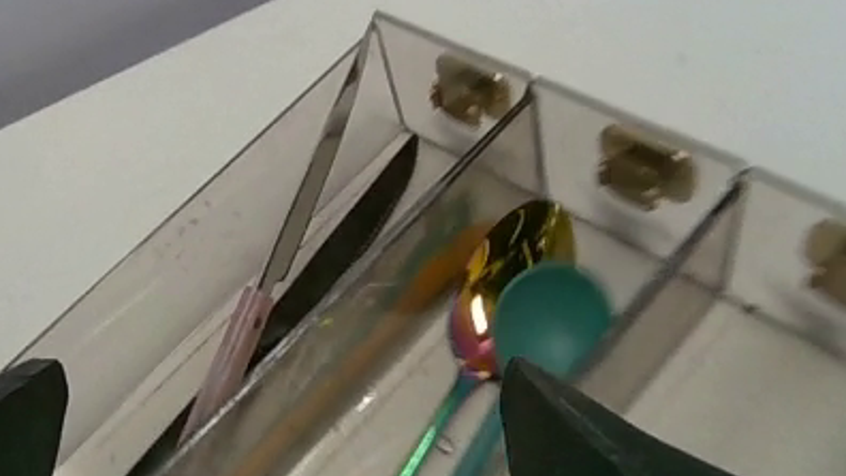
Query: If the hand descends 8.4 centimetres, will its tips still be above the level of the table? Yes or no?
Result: Yes.
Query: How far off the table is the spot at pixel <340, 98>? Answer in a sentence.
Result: Its height is 4.7 centimetres.
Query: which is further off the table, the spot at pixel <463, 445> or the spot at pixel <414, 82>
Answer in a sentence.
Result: The spot at pixel <414, 82> is higher.
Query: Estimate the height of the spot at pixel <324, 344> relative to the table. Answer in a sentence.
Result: It's 2.3 centimetres up.
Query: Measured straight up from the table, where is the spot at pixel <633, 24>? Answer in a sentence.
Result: It's 0.0 centimetres up.
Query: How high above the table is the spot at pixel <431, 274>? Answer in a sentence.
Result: It's 1.7 centimetres up.
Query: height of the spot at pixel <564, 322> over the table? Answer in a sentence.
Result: It's 2.6 centimetres up.
